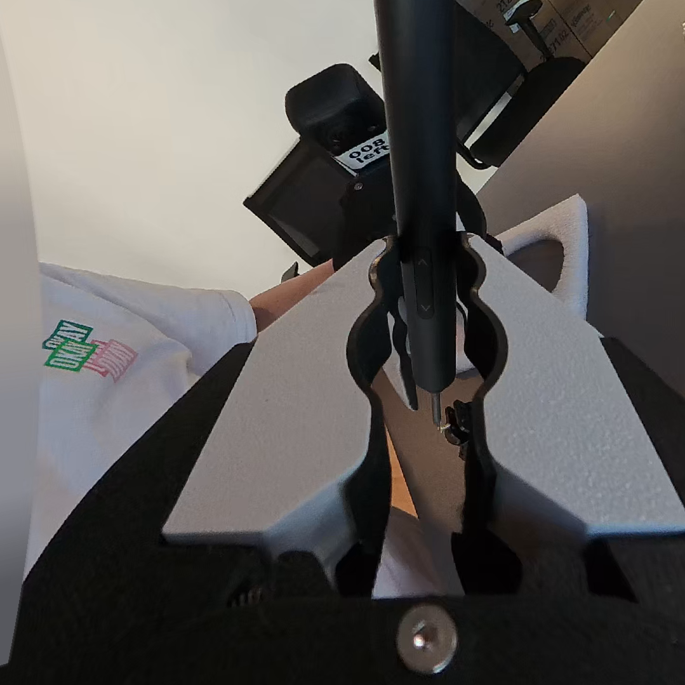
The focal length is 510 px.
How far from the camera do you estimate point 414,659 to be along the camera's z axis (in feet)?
0.18

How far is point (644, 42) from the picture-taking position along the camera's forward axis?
381 millimetres

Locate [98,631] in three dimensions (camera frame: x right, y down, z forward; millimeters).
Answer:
(-24, 30, 64)

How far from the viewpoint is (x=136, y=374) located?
0.36 m

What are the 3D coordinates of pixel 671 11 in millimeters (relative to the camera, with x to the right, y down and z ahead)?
(287, -290, 370)

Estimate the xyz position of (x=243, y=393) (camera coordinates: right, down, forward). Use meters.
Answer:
(-0.015, 0.007, 0.090)

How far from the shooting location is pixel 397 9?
0.295 ft

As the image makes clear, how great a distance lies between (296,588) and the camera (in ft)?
0.21

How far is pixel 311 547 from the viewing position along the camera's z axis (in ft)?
0.24

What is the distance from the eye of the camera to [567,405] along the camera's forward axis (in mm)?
77

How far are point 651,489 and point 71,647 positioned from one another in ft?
0.23

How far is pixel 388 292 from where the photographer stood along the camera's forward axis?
5.02 inches

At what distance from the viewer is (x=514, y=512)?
0.228 feet
